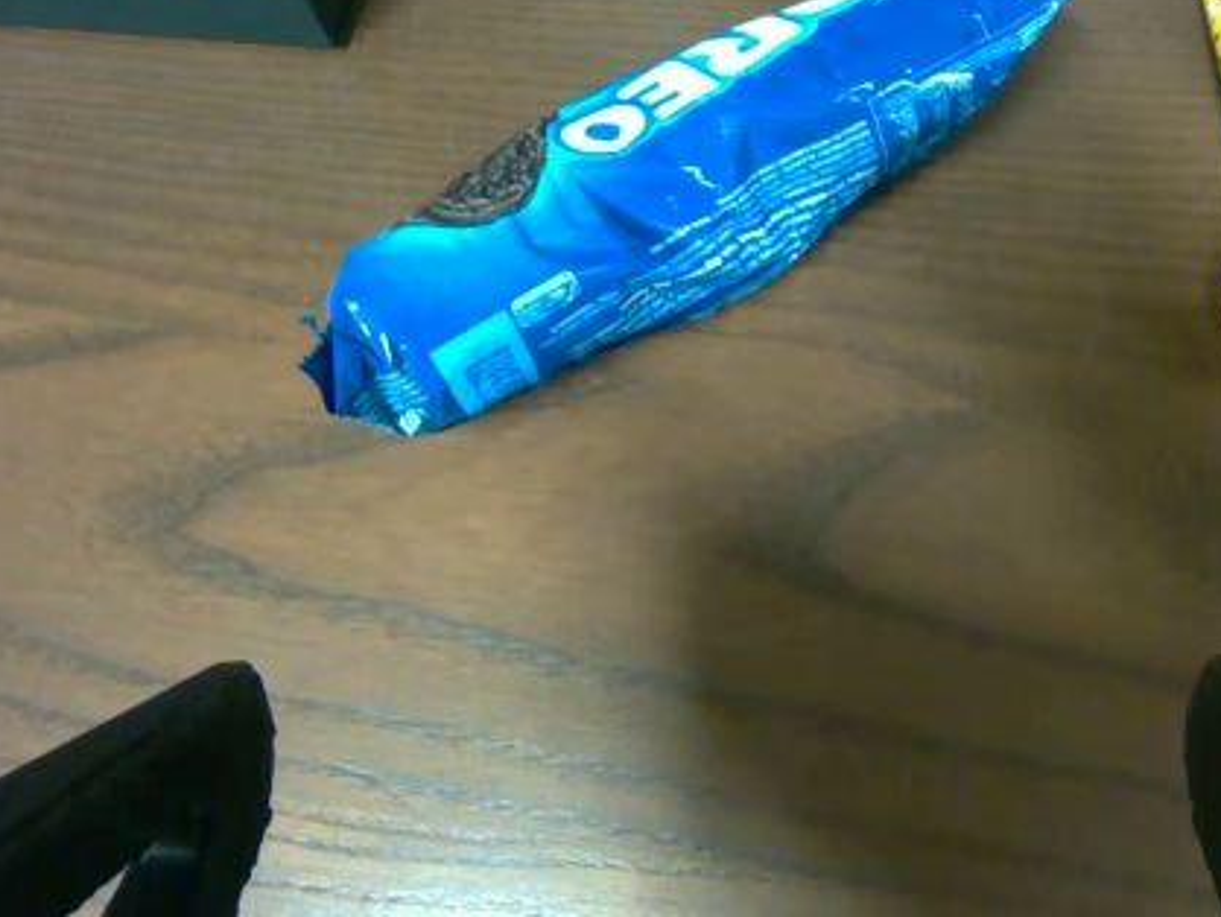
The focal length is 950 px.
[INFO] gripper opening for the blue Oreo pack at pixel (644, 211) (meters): 0.052
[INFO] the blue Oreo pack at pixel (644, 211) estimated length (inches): 6.8
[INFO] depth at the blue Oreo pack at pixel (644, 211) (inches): 7.6
